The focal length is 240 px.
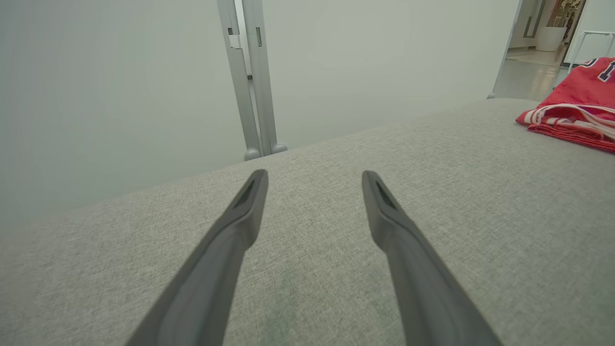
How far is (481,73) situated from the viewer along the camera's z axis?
2.785 ft

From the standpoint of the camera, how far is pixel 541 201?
17.6 centimetres

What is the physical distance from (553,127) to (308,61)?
44.5 centimetres

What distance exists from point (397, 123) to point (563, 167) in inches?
7.48

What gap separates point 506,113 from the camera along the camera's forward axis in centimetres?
37.6

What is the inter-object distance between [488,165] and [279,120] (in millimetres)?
442

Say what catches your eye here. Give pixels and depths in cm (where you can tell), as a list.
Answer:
- garment [573, 116]
- partition post [250, 77]: 50.6 cm

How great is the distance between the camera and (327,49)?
1.792 ft

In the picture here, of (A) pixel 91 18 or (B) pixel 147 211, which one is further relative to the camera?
(A) pixel 91 18

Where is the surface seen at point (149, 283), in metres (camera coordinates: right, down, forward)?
(-0.091, 0.069, 0.132)

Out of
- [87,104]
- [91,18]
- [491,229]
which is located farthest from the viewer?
[87,104]

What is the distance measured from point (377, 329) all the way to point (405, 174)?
0.14 m

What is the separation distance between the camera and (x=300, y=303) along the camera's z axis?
11.9 centimetres

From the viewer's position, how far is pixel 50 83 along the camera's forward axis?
14.32 inches

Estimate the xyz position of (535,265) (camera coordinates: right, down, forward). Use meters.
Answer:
(0.133, 0.058, 0.130)

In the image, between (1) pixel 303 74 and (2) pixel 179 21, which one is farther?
(1) pixel 303 74

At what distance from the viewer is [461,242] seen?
0.15m

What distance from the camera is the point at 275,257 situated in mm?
144
